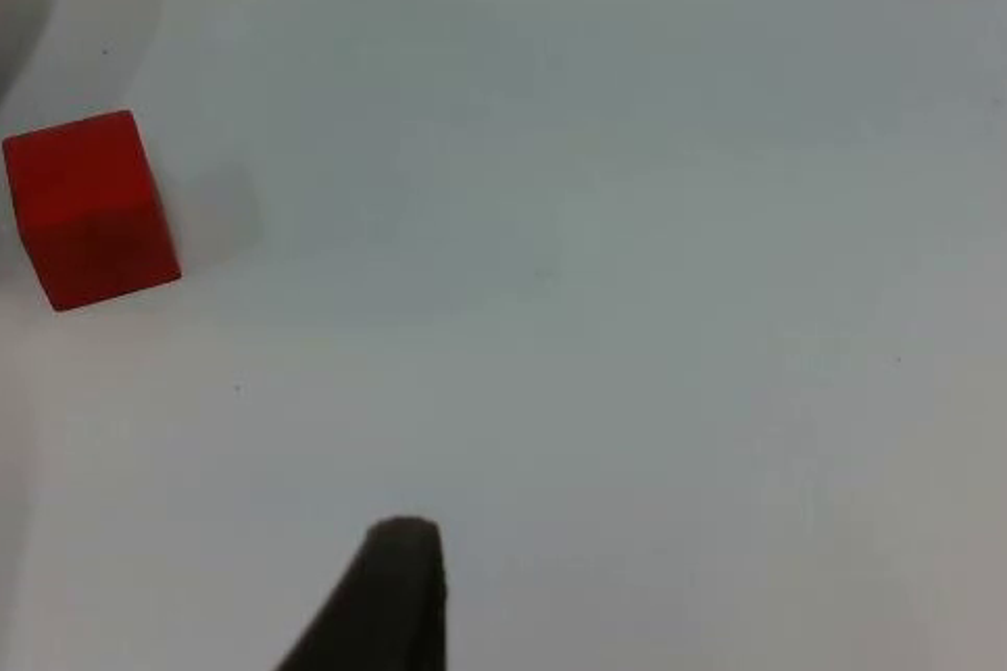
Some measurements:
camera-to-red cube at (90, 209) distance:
45.5 centimetres
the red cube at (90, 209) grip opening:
5.0 centimetres
